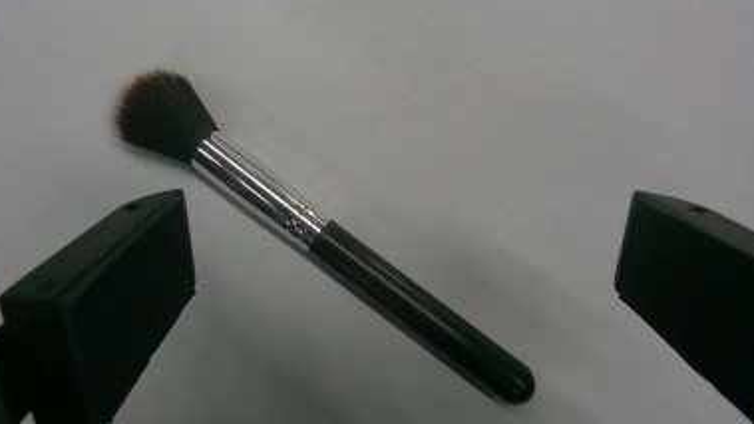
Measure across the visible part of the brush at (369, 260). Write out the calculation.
Physical span ≈ 15.0 cm
Endpoints: (125, 89), (532, 374)
Apparent span = √((532 − 125)² + (374 − 89)²) = 497 px
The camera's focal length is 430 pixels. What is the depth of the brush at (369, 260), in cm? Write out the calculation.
Distance = focal length × physical span ÷ apparent span = 430 × 15.0 ÷ 497 = 13.0 cm
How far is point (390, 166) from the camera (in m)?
0.14
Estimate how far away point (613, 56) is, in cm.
15.0
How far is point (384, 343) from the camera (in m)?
0.13
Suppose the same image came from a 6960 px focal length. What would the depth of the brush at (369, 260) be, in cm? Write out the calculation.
Distance = focal length × physical span ÷ apparent span = 6960 × 15.0 ÷ 497 = 210.1 cm
